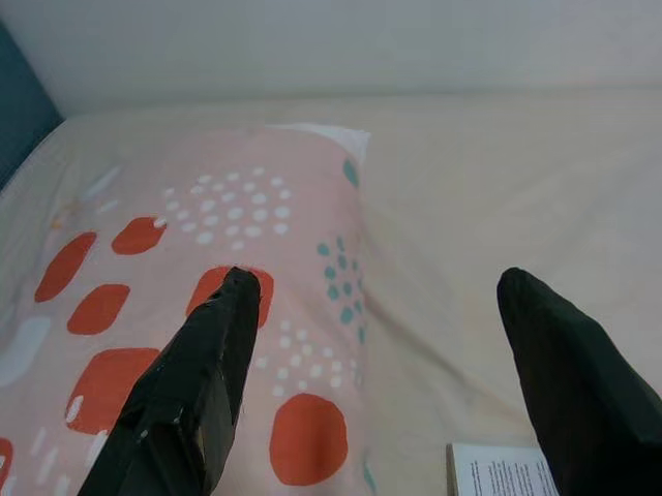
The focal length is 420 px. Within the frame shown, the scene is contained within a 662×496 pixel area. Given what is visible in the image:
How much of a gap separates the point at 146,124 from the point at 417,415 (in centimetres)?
73.0

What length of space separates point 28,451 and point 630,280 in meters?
0.594

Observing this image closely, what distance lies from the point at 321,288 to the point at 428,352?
6.74 inches

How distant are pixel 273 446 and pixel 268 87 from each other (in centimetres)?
74.6

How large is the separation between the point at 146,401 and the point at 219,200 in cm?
34.7

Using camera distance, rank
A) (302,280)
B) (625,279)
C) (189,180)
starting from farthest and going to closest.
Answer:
1. (625,279)
2. (189,180)
3. (302,280)

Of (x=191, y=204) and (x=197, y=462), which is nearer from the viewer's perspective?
(x=197, y=462)

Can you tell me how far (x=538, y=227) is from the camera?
57.4 cm

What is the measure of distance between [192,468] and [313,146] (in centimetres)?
46.5

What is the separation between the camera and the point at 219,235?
0.358 metres

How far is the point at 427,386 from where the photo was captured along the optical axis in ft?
1.400

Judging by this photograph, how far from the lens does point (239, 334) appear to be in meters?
0.087

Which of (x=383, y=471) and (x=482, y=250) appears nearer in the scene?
(x=383, y=471)

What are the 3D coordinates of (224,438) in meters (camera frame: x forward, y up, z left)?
(0.077, -0.034, 0.019)

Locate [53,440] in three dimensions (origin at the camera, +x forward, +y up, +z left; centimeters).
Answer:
(24.6, -11.0, 16.1)

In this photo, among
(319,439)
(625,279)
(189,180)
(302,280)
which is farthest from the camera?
(625,279)

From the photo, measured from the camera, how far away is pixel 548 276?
0.517 m

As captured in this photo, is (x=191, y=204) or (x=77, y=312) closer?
(x=77, y=312)

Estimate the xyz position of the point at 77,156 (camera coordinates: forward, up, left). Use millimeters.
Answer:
(776, 171, 467)

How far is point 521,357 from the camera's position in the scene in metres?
0.093

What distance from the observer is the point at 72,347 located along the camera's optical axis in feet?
0.943

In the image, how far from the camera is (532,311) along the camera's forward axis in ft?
0.299

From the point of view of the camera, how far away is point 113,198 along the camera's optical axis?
0.425 m
